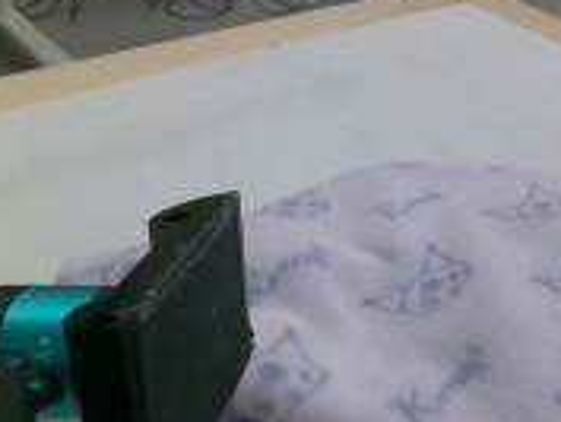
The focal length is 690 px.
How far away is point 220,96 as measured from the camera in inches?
15.56

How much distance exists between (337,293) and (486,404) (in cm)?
4.6

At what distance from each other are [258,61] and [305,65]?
0.03m

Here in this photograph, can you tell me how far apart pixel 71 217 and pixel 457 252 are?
0.18 metres

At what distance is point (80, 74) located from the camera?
1.409ft

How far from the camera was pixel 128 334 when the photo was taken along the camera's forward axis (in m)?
0.07

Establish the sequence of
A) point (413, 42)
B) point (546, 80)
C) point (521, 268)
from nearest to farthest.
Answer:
point (521, 268), point (546, 80), point (413, 42)

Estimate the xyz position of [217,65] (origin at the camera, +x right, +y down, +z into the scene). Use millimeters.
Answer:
(-36, -88, 426)

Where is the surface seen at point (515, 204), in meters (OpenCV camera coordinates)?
(0.068, -0.002, 0.193)

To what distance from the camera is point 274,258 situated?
7.13 inches

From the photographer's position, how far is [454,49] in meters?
0.47

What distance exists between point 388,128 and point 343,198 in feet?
0.59

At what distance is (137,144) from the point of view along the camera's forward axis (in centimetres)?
35.1

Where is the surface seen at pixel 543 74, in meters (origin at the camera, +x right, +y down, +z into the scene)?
(0.178, -0.093, 0.445)

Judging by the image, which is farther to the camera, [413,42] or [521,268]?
[413,42]

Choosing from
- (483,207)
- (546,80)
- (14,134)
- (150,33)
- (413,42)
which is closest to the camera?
(483,207)

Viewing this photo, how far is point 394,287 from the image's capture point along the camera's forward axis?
0.17 metres

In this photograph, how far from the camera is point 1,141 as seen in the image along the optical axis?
0.35 m

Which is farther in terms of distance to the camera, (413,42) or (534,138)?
(413,42)

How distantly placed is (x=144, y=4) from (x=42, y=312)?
219.6cm

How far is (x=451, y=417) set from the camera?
136 millimetres

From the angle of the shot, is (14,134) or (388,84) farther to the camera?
(388,84)
